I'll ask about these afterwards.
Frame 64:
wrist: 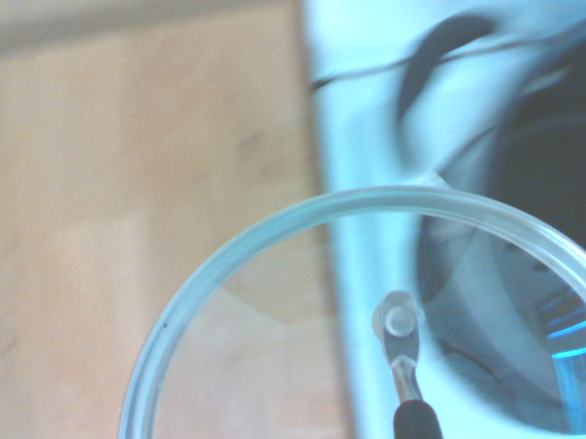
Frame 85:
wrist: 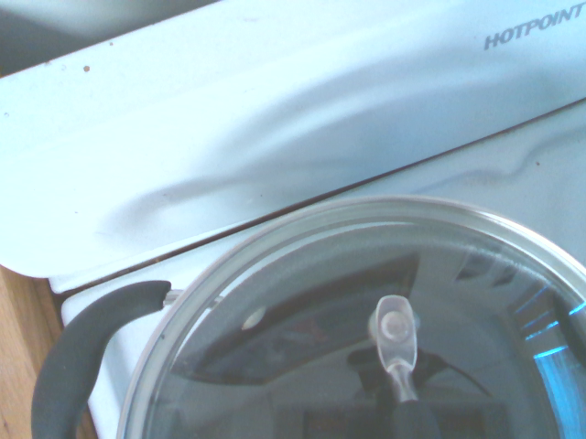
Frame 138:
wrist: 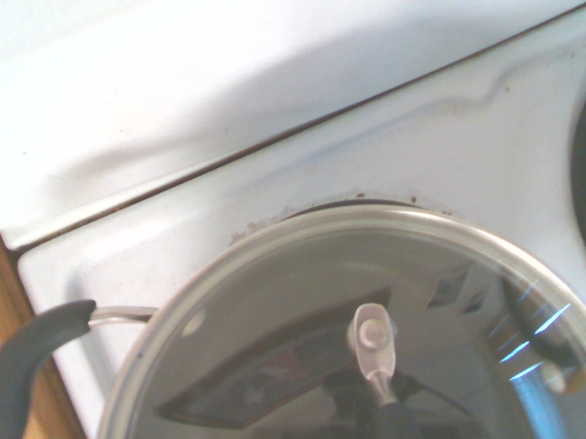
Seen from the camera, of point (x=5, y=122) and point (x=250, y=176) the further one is point (x=250, y=176).
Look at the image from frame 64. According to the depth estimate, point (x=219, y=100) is 32.7 centimeters from the camera.
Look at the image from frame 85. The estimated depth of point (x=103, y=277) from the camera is 29.3 centimeters.
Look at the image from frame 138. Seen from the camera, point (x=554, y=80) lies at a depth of 30.7 centimeters.
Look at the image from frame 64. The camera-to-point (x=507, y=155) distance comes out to 32.1 centimeters.
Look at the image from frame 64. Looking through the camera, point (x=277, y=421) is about 30.4 centimeters away.
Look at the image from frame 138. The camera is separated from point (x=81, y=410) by 26.7 centimeters.
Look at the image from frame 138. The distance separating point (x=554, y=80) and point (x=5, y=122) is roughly 27.1 centimeters.
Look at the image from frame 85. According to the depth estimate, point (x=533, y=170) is 31.2 centimeters from the camera.
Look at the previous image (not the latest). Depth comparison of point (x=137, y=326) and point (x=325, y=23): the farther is point (x=137, y=326).
